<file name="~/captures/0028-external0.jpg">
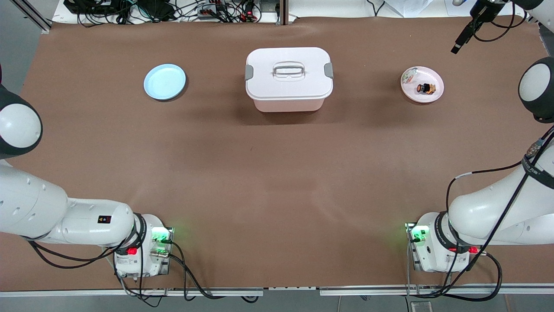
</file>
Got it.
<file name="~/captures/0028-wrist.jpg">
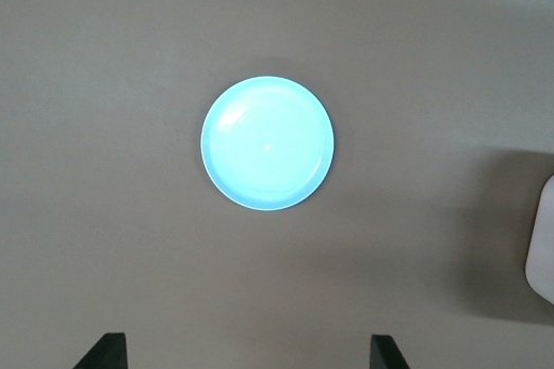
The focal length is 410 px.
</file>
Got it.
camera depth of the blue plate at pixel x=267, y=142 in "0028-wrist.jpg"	59 cm
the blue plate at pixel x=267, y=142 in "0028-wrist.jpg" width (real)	19 cm
